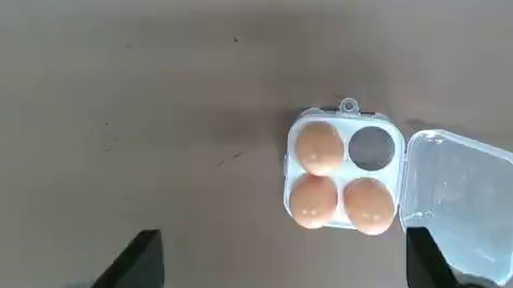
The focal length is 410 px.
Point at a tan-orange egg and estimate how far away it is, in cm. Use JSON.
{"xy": [320, 147], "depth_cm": 34.5}
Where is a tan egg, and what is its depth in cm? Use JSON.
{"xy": [369, 207], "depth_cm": 35.1}
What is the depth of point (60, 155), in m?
0.42
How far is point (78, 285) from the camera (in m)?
0.44
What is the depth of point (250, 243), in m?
0.42
